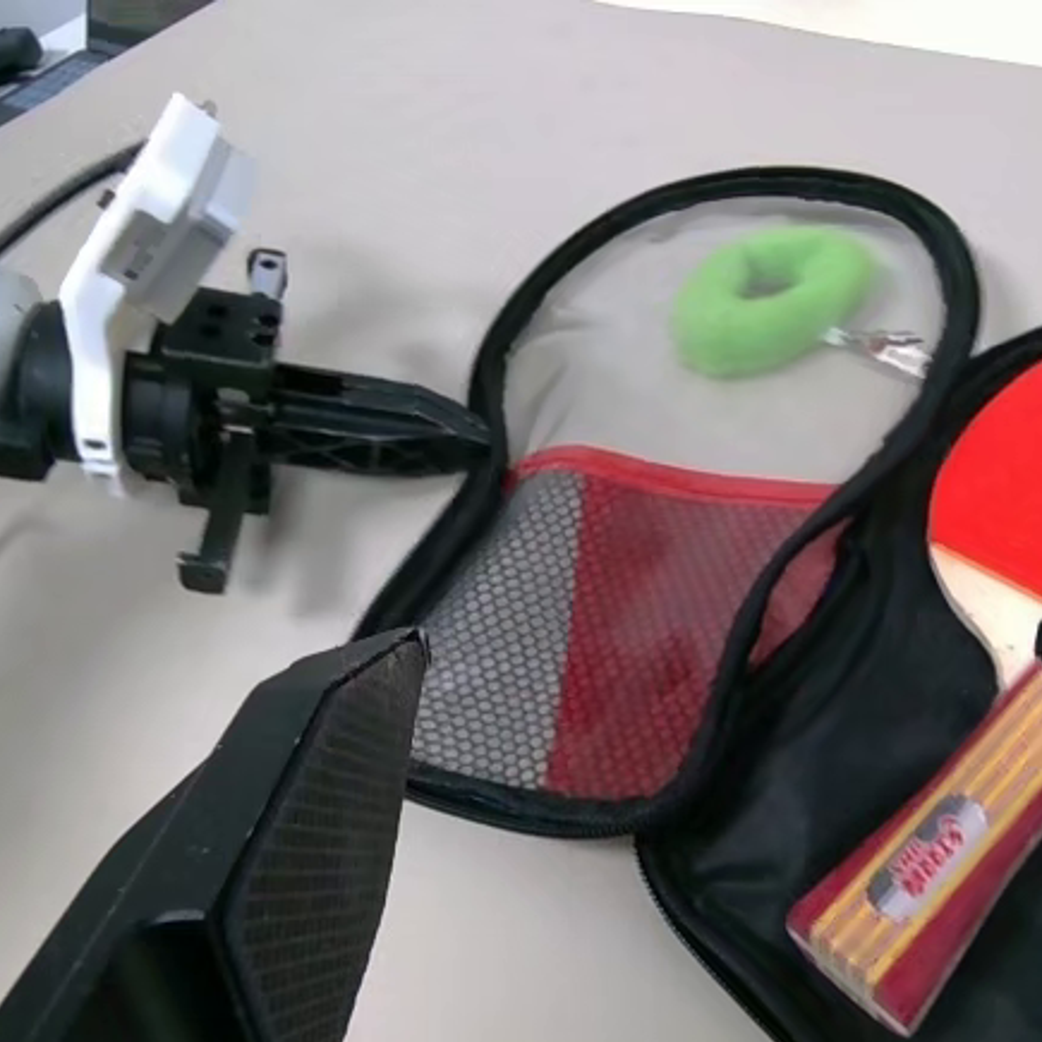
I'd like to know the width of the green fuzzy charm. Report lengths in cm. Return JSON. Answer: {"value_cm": 7.7}
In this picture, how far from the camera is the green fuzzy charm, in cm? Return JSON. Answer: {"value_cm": 33.0}
